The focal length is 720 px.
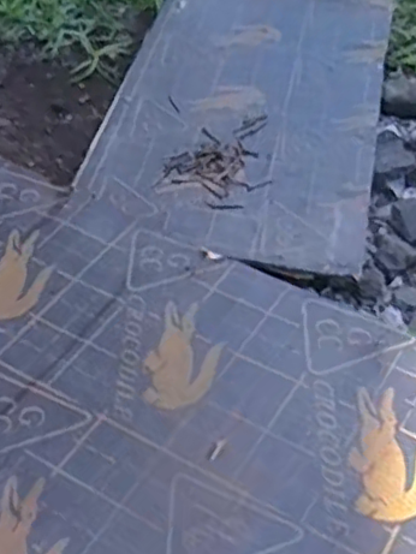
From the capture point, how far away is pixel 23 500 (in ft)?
1.583

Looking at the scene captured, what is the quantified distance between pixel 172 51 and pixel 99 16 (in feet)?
0.577

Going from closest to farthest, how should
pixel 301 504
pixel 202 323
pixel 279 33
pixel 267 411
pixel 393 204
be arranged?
pixel 301 504 < pixel 267 411 < pixel 202 323 < pixel 393 204 < pixel 279 33

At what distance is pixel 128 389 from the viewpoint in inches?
21.85

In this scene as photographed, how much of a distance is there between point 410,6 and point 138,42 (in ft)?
1.734

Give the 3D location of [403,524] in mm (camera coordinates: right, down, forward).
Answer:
(129, 164, 471)

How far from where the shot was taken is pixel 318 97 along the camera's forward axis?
1.087 metres

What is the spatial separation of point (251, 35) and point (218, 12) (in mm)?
87

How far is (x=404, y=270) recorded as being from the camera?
0.926 m

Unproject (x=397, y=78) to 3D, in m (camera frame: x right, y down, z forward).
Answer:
(0.293, -0.306, 1.167)

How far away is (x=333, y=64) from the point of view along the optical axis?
45.67 inches

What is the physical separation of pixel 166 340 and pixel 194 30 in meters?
0.769

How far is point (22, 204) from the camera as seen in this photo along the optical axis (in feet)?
2.369

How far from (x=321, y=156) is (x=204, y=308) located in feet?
1.430

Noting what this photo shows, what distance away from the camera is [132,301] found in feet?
2.071

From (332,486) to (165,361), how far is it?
16.8cm

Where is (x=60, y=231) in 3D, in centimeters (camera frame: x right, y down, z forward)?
(-14.2, -4.3, 69.5)

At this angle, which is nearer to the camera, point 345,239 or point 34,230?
point 34,230

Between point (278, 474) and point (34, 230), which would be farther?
point (34, 230)

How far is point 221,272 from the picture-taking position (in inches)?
25.75

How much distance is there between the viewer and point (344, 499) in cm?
48.3

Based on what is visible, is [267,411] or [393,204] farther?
[393,204]

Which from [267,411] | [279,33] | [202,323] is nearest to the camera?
[267,411]
